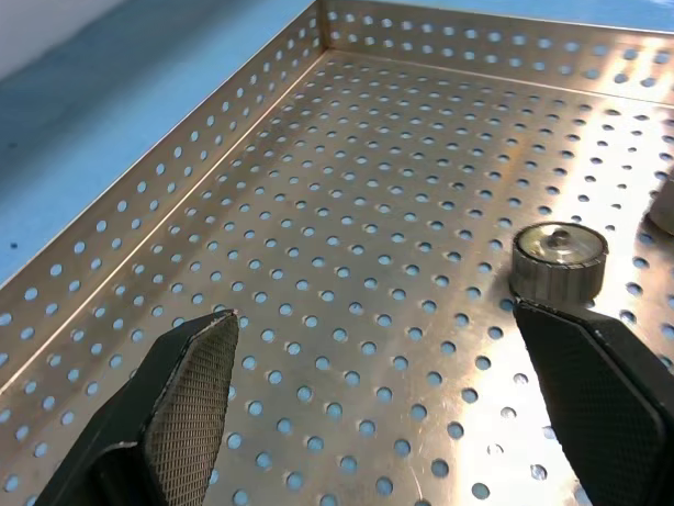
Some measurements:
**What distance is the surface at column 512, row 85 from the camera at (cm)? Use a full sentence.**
The camera sees the surface at column 512, row 85 at a depth of 30.7 cm.

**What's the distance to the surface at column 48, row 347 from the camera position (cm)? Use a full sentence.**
The surface at column 48, row 347 has a depth from the camera of 21.7 cm.

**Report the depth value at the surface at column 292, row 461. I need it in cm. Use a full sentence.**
The camera sees the surface at column 292, row 461 at a depth of 17.1 cm.

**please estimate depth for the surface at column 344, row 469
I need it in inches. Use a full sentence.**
From the lens, the surface at column 344, row 469 is about 6.7 in away.

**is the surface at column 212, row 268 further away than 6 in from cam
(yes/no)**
yes

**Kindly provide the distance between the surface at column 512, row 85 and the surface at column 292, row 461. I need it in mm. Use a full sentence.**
As the crow flies, the surface at column 512, row 85 to the surface at column 292, row 461 is 283 mm.

